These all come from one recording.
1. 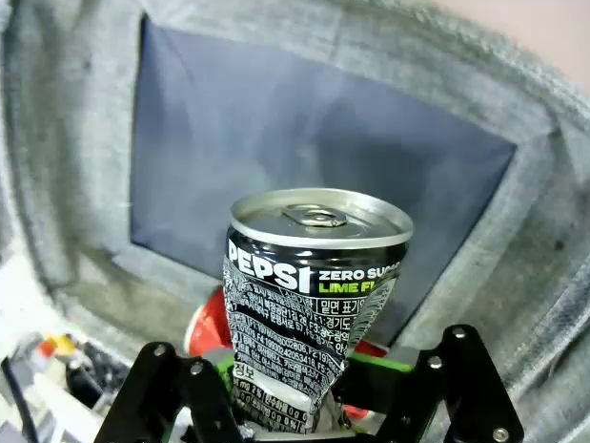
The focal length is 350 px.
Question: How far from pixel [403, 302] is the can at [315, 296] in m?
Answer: Around 0.144 m

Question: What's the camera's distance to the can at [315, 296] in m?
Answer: Around 0.081 m

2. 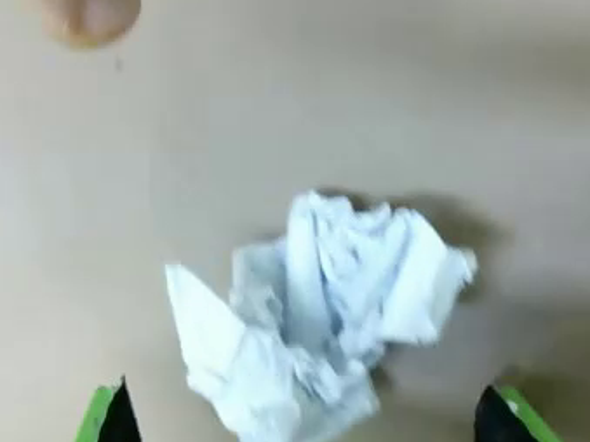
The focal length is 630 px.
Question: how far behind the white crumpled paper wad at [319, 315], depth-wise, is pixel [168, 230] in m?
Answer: Around 0.040 m

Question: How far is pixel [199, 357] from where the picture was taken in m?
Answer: Around 0.125 m

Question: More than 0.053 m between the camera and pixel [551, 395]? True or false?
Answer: True

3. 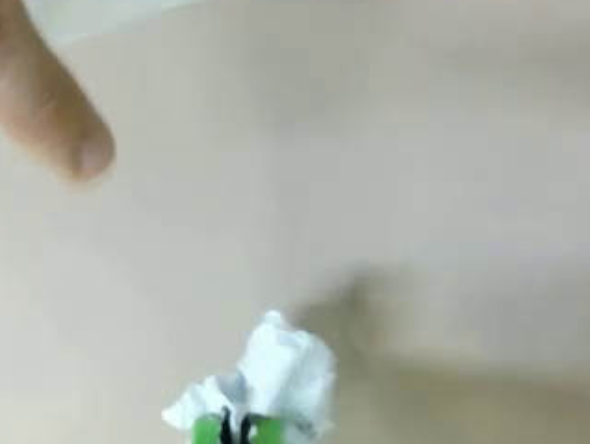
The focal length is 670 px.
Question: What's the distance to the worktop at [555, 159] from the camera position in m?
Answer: Around 0.161 m

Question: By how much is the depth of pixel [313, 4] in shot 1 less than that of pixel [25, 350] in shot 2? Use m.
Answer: 0.071 m

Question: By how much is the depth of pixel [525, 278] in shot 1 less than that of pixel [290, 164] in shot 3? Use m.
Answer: 0.049 m

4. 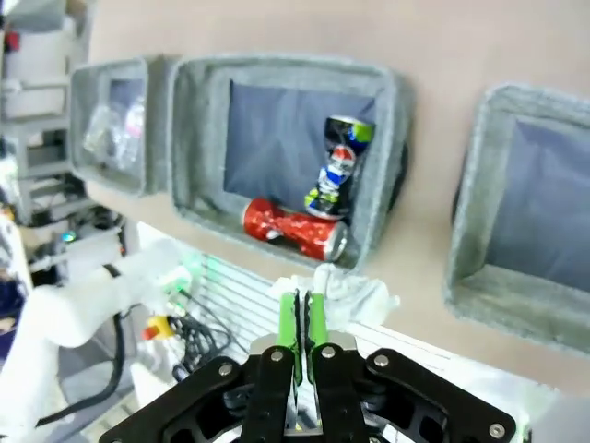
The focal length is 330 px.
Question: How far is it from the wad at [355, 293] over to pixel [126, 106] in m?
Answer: Around 0.597 m

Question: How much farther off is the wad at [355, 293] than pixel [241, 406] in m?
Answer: Around 0.062 m

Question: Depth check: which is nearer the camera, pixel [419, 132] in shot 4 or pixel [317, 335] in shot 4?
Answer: Pixel [317, 335] in shot 4

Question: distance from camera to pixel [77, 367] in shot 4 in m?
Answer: Around 3.219 m

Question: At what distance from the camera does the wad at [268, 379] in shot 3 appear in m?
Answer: Around 0.152 m

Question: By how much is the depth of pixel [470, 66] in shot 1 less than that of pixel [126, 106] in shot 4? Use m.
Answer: 0.435 m

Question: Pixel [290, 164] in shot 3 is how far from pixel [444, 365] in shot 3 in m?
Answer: Around 0.072 m

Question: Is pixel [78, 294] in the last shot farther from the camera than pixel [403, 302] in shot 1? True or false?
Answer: True

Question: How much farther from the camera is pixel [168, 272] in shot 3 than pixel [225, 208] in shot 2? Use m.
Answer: 0.060 m

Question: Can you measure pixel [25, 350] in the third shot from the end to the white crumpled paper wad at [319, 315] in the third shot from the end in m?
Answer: Around 0.123 m

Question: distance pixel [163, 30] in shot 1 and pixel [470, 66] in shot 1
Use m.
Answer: Around 0.152 m

